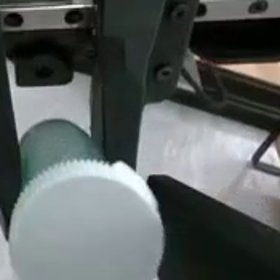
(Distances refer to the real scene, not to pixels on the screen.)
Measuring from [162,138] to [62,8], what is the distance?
347 mm

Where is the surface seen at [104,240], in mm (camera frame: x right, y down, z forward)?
(-7, 18, 98)

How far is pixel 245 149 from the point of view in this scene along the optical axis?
21.49 inches

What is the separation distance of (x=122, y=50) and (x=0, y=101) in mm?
36

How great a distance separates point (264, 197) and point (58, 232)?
423 millimetres

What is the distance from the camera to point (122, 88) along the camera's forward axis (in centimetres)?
14.6

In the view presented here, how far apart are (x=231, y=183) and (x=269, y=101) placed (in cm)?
14.1

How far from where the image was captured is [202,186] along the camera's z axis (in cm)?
47.9

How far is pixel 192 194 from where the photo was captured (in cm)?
10.3

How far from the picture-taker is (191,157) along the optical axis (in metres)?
0.50

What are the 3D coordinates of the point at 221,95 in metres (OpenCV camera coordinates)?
(0.079, -0.047, 0.572)

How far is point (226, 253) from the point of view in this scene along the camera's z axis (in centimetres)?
8.8

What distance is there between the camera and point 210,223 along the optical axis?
9.3 centimetres

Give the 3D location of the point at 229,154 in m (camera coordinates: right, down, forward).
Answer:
(0.080, 0.013, 0.529)

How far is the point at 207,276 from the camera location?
0.09m

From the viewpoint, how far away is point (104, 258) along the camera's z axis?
9.9 centimetres
